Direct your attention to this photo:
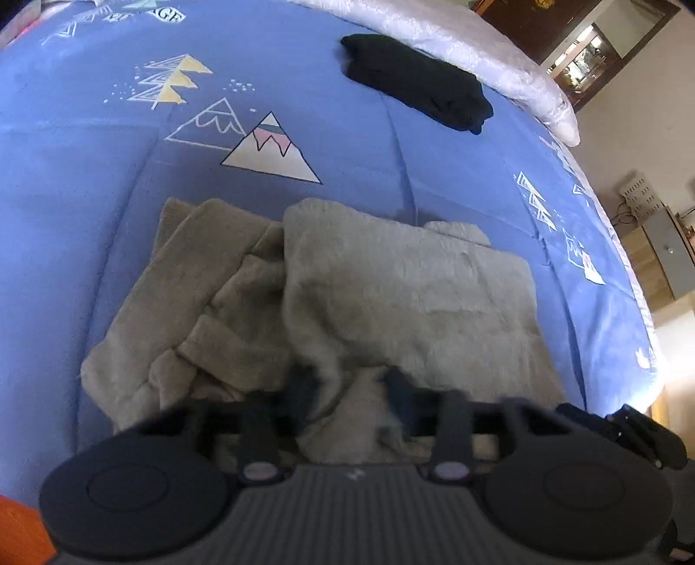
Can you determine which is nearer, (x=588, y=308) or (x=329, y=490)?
(x=329, y=490)

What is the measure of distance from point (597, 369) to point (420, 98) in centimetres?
47.1

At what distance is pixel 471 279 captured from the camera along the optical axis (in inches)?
8.04

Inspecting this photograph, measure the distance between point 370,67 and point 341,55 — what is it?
0.099 metres

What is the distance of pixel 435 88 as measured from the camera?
1.378 feet

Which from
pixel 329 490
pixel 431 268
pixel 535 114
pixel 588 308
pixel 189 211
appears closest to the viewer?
pixel 329 490

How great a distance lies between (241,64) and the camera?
1.020 feet

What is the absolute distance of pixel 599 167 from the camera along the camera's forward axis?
4.699 ft

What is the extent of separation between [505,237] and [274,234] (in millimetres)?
314

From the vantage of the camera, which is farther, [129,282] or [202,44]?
[202,44]

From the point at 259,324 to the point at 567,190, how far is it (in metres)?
0.780

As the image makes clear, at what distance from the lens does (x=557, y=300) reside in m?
0.367

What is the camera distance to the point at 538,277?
1.201 feet

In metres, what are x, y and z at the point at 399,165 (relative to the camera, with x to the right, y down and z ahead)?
(0.048, -0.148, 0.334)

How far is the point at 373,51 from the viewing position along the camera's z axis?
383mm

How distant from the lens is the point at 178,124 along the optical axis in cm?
23.1

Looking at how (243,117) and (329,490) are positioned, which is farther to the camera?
(243,117)

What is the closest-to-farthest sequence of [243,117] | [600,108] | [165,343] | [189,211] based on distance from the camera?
1. [165,343]
2. [189,211]
3. [243,117]
4. [600,108]

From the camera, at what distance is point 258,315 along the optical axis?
5.66 inches

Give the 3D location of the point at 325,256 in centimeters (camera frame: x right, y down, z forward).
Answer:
(-1.4, -2.1, 15.4)

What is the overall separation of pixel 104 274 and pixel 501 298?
0.263 meters

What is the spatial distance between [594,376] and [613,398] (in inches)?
2.70

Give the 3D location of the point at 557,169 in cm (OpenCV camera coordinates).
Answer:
(51.5, -33.3, 66.0)
